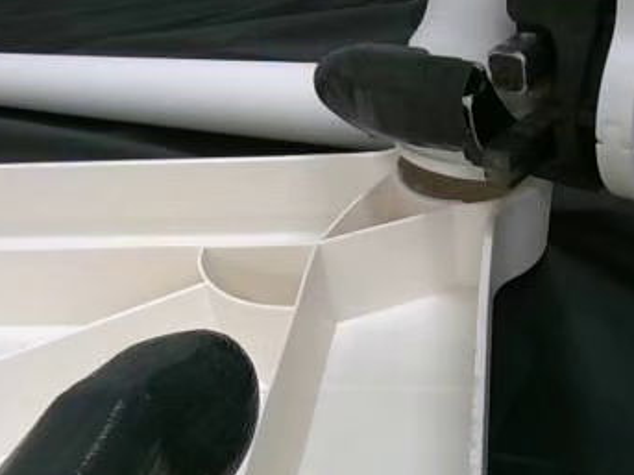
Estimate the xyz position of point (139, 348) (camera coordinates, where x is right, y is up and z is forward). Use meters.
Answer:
(-0.021, -0.013, 0.090)

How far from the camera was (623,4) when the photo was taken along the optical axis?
16.3 cm

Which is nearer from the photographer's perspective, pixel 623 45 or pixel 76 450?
pixel 76 450

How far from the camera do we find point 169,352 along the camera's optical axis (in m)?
0.088

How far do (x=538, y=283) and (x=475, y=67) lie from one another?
109 mm

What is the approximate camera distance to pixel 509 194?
0.225 m

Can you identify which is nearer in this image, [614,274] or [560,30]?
[560,30]

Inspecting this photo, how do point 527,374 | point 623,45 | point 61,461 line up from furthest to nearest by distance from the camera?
point 527,374
point 623,45
point 61,461

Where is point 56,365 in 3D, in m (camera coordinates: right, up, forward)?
(-0.076, -0.038, 0.226)

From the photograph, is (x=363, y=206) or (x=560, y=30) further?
(x=363, y=206)

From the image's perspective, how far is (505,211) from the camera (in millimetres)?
229

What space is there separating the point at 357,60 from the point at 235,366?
0.137 metres

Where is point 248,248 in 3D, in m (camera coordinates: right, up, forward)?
(-0.023, -0.004, 0.264)

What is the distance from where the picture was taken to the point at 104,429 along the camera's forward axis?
0.071 m

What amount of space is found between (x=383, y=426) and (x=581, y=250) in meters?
0.116

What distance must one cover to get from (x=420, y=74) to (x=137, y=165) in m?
0.112

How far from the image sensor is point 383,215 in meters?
0.248

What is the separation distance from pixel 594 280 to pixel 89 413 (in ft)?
0.725

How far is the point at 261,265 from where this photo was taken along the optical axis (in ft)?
0.859

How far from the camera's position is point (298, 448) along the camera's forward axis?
20.0 cm

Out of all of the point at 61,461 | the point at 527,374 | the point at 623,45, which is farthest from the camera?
the point at 527,374

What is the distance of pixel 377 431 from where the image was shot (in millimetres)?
202

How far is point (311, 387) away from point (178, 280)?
0.080 m
